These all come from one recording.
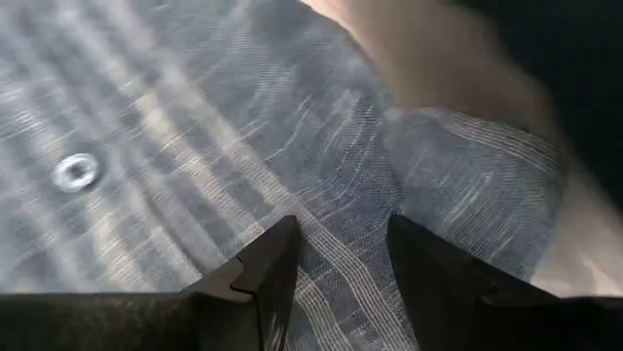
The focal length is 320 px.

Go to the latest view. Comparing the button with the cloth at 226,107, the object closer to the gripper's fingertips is the cloth.
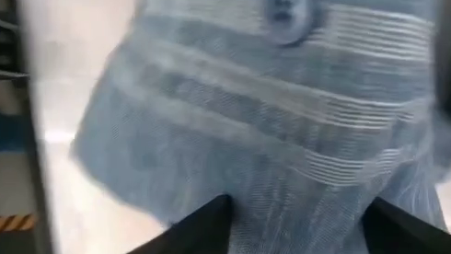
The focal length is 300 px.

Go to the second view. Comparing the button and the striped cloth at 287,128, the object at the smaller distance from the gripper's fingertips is the striped cloth.
